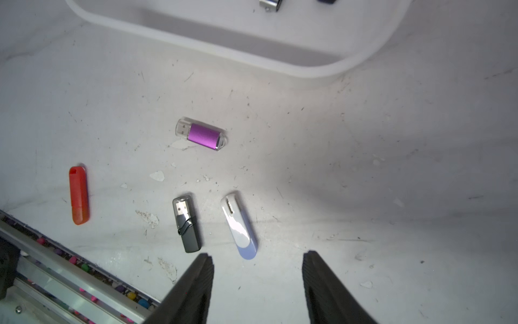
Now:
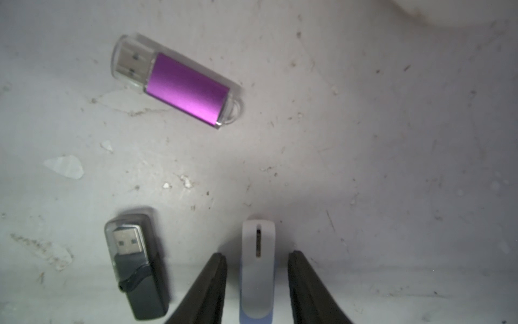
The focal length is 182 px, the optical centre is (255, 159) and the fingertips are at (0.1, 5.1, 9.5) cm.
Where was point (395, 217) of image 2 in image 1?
[317, 188]
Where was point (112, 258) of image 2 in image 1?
[175, 218]
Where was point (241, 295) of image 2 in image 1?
[233, 236]
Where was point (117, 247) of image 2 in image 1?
[177, 211]
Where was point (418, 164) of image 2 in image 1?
[322, 156]
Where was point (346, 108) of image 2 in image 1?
[276, 132]
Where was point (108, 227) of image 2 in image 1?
[173, 201]
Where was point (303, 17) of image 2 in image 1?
[249, 97]
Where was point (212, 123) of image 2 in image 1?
[214, 148]
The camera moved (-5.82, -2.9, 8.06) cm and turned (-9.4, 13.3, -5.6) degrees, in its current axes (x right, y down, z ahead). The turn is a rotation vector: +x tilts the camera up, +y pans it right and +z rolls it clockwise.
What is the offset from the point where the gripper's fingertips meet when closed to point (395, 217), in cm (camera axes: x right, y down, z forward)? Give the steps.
Match in image 1: (317, 188)
Lens distortion: small
With the camera's turn undone = (317, 188) rotated by (9.4, -13.3, 5.6) degrees = (271, 161)
Disparity in x = 271 - 395 = -124 px
Pixels from centre = 271 - 255 = 16 px
Depth = (focal length * move right - pixels from centre * move ahead) / disparity = (182 * (-5.82) - 16 * 8.06) / (-124) = (-1059.24 - 128.96) / (-124) = -1188.2 / (-124) = 9.6 cm
Right of the camera: about 7.4 cm
Down from the camera: about 2.9 cm
From the fingertips = (right, down, depth) - fingertips = (7.4, 2.9, 9.6) - (0.1, 5.1, 9.5) = (7.3, -2.2, 0.1) cm
Between the fingers? no
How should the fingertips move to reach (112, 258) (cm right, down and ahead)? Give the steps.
Match in image 1: (175, 218)
Lens distortion: small
With the camera's turn undone = (175, 218) rotated by (9.4, -13.3, 5.6) degrees = (117, 181)
Disparity in y = 181 - 258 = -77 px
Pixels from centre = 181 - 159 = 22 px
Depth = (focal length * move down - pixels from centre * move ahead) / disparity = (182 * (-2.9) - 22 * 8.06) / (-77) = (-527.8 - 177.32) / (-77) = -705.12 / (-77) = 9.2 cm
Right of the camera: about -7.3 cm
Down from the camera: about 4.7 cm
From the fingertips = (right, down, depth) - fingertips = (-7.3, 4.7, 9.2) - (0.1, 5.1, 9.5) = (-7.4, -0.4, -0.3) cm
Between the fingers? no
